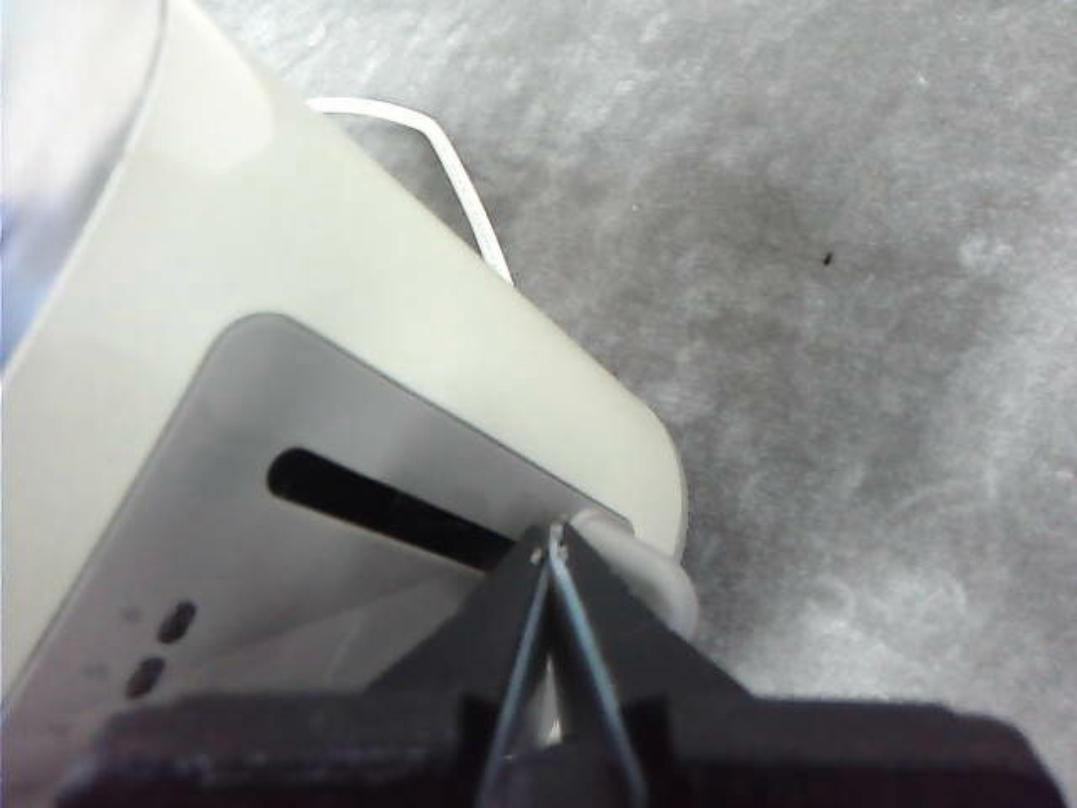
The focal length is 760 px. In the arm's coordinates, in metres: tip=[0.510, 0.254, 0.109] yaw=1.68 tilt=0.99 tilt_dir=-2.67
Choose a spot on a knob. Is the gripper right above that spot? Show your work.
Knob: pixel (653, 581)
Spot straight below the gripper: (711, 674)
Offset right in the image ~ 0.006 m, after correcting for the viewing angle (in raw pixels, the point is left of the landing spot)
Offset up in the image ~ 0.007 m
Image right, in the arm's axes = (cos(yaw), sin(yaw)) = (cos(1.68), sin(1.68)) = (-0.109, 0.994)
Image up, in the arm's axes = (-sin(yaw), cos(yaw)) = (-0.994, -0.109)
Move = offset right * image right + offset up * image up = 0.006 * (-0.109, 0.994) + 0.007 * (-0.994, -0.109) = (-0.008, 0.005) m
Goal = tip + move = (0.510, 0.254) + (-0.008, 0.005) = (0.502, 0.259) m
Distance to move = sqrt((-0.008)**2 + 0.005**2) = 0.009 m
Lined up (within 0.02 m)? 0.009 < 0.02, so yes
